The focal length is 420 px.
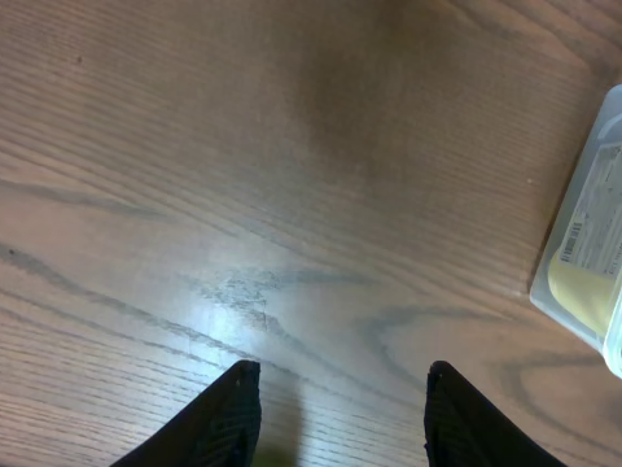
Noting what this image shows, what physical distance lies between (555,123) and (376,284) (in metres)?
0.166

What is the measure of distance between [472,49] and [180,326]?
0.878 feet

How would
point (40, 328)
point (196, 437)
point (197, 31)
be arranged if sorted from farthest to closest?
point (40, 328) → point (197, 31) → point (196, 437)

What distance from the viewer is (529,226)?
28.9 centimetres

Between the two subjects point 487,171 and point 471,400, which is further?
point 487,171

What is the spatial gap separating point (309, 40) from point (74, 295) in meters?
0.224

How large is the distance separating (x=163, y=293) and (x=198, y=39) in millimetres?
164

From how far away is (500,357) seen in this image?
0.989ft

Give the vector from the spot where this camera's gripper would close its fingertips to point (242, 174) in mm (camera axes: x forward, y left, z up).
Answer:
(183, 48, 73)

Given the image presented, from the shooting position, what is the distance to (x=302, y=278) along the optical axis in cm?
28.8

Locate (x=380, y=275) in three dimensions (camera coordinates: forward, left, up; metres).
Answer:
(0.290, -0.048, -0.029)

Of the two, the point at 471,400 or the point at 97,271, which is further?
the point at 97,271

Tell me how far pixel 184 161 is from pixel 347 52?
12.6cm

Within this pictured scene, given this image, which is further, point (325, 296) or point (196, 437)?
point (325, 296)

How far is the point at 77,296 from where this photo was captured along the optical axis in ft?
0.934

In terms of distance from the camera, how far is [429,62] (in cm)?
27.2

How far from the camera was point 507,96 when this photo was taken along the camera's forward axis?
276 mm

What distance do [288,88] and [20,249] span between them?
200 millimetres

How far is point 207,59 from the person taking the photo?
0.267 m

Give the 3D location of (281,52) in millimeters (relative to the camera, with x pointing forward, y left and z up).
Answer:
(268, 18, 114)

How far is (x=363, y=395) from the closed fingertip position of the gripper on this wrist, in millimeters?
225

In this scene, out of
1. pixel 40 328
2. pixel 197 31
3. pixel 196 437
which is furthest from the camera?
pixel 40 328

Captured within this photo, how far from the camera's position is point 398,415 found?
0.999 feet

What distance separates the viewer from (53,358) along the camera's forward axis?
290 mm

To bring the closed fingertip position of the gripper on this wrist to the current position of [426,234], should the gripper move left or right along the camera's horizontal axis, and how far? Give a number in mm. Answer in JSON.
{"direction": "right", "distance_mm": 76}

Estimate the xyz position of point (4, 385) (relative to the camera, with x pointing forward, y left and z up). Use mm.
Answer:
(291, 205, -102)

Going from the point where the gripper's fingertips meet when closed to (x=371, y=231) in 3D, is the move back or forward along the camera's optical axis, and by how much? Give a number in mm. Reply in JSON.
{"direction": "forward", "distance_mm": 191}
